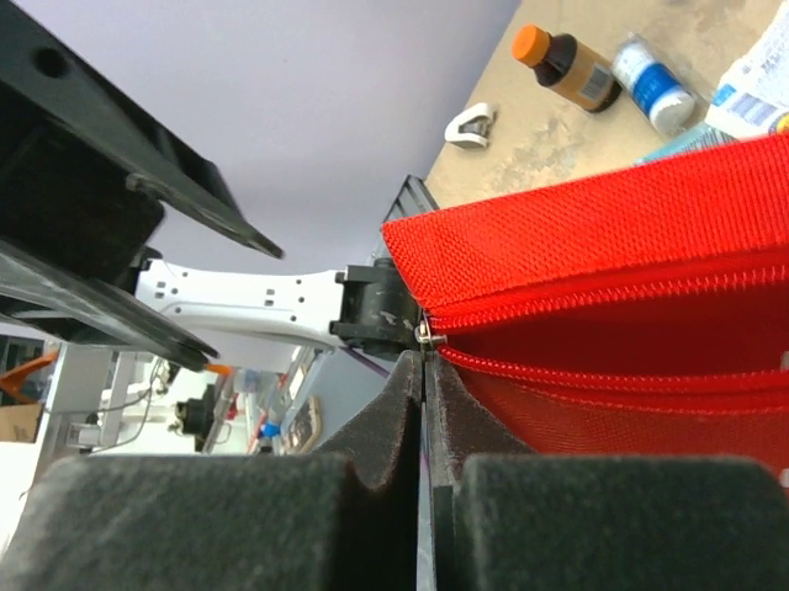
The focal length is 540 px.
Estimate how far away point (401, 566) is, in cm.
6.2
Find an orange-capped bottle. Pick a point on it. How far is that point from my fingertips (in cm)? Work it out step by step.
Where the fingertips would meet: pixel (424, 358), depth ≈ 15.0 cm
Orange-capped bottle: pixel (575, 70), depth ≈ 43.6 cm
Forward = object depth - fingertip depth = 43.6 - 15.0 = 28.6 cm
Right of the fingertips ≈ 12.0 cm
Down from the fingertips ≈ -20.7 cm
Total distance = √(forward² + right² + down²) = √(28.6² + 12.0² + (-20.7)²) = 37.3 cm
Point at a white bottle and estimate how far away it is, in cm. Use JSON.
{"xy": [665, 101], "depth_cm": 38.7}
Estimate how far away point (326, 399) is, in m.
0.858
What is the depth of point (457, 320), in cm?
12.5
